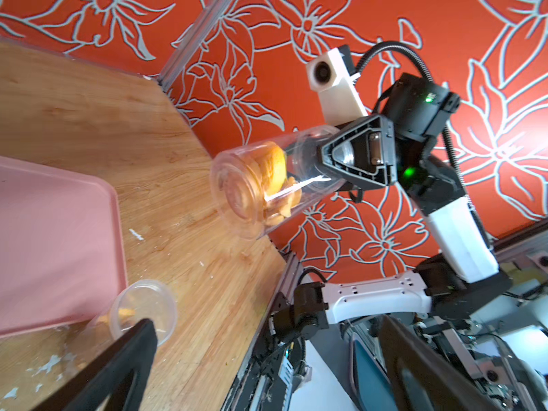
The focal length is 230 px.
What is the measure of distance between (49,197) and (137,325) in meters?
0.37

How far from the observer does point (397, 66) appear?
616 mm

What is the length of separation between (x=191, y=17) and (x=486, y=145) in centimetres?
91.5

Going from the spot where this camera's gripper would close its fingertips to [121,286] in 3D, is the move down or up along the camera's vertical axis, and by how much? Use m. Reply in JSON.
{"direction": "down", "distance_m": 0.066}

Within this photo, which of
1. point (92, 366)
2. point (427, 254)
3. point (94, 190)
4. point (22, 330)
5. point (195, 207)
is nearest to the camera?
point (92, 366)

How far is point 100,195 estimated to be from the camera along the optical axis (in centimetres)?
38.6

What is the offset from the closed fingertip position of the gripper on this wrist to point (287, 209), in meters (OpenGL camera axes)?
(0.014, 0.045, -0.088)

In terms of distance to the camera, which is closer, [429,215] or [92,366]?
[92,366]

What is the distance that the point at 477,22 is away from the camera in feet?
1.80

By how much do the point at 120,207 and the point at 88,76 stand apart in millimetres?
347

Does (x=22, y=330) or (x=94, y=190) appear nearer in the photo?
(x=22, y=330)

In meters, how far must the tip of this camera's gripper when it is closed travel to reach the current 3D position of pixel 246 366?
0.42

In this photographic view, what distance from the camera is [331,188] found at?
8.89 inches

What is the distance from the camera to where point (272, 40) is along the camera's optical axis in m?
0.68

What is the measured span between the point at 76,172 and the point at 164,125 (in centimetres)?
31.7

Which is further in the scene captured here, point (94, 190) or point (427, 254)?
point (427, 254)

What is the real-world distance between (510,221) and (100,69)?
1.15 m

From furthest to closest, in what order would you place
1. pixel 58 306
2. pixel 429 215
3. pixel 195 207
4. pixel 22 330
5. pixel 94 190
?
1. pixel 195 207
2. pixel 94 190
3. pixel 429 215
4. pixel 58 306
5. pixel 22 330

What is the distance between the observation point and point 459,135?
62.3 centimetres

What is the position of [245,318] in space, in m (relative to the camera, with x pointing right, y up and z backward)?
(-0.063, -0.227, -0.501)

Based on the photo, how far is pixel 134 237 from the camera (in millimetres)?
399

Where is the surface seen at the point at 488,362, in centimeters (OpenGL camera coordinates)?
(57.1, -39.4, -64.8)

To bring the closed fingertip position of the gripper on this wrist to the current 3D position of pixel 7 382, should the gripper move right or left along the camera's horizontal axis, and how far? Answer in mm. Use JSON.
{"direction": "left", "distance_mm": 257}

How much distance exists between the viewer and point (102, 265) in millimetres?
334

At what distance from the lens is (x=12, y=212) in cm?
28.1

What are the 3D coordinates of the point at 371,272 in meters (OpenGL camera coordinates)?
(0.327, -0.211, -0.796)

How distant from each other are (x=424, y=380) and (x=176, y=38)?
0.93 meters
